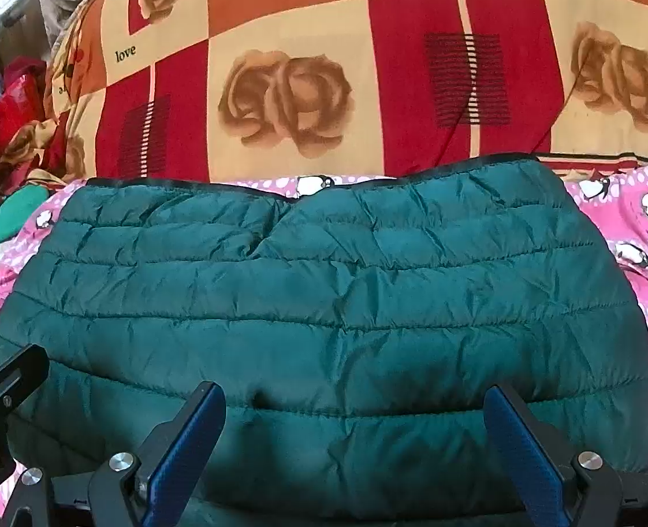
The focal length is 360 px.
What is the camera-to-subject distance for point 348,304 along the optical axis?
6.71 inches

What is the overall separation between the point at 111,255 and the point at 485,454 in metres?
0.26

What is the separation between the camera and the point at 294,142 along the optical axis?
478mm

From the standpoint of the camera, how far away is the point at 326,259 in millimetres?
197

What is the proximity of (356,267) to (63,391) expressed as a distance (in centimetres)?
18.4

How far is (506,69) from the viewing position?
38.7 centimetres

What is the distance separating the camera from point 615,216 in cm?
33.4

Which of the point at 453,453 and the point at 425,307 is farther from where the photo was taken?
the point at 425,307

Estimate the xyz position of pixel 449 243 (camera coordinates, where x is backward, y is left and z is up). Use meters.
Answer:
(-0.201, -0.073, 0.012)

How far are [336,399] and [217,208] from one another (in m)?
0.17

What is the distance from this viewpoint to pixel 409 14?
397mm

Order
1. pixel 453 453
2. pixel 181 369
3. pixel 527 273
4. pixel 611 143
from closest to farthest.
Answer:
pixel 453 453
pixel 181 369
pixel 527 273
pixel 611 143

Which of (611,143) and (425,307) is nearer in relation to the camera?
(425,307)

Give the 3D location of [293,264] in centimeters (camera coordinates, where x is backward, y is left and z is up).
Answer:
(-19.0, 1.6, 0.0)

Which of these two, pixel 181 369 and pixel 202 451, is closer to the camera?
pixel 202 451

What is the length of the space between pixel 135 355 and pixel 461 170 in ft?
0.80

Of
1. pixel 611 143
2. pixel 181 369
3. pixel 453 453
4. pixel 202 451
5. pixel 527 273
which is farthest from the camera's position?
pixel 611 143

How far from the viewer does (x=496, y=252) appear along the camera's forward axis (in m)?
0.19

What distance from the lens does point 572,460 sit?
6.0 centimetres

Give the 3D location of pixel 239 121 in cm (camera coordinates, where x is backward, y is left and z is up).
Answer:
(-49.2, 12.7, 21.2)

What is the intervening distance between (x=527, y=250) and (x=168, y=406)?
0.21m

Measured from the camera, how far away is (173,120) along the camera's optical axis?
52.8cm

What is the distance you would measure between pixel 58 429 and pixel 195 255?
137 millimetres
